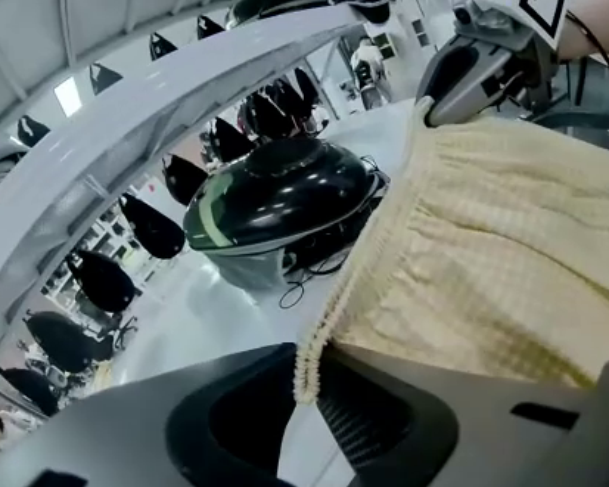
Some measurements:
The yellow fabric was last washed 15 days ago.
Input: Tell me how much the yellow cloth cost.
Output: I can't tell its price from the photo.
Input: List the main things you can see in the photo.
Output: I can see a pale yellow cloth held by grippers, a shiny black domed object, a row of hanging dark objects, a pale curved beam and a person in the background.
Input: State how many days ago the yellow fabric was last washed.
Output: 15 days ago.
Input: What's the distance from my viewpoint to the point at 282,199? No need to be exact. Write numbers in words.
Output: four hundred five millimetres
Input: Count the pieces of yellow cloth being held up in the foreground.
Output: There is one piece of yellow cloth.
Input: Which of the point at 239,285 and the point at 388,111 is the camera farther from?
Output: the point at 388,111
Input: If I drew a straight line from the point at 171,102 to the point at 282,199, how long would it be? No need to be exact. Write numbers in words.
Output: two hundred fifty-two millimetres
